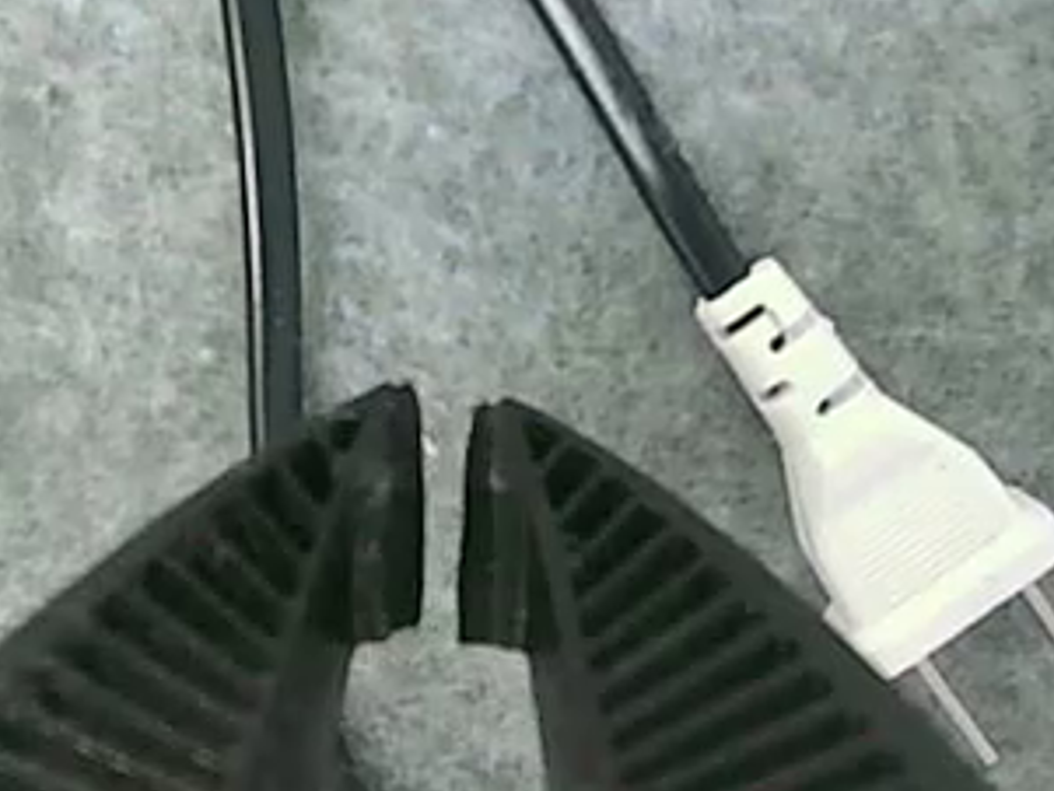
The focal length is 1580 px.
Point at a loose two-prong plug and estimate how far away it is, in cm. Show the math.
Pixel: (891, 509)
Endpoints: (820, 575), (957, 439)
Size in pixels = √((957 - 820)² + (575 - 439)²) = 193 px
True size ≈ 1.8 cm
Depth = focal length × true size / size in pixels = 1580 × 1.8 / 193 = 14.7 cm
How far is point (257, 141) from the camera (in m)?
0.15
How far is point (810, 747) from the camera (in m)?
0.09
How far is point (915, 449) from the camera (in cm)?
15.2
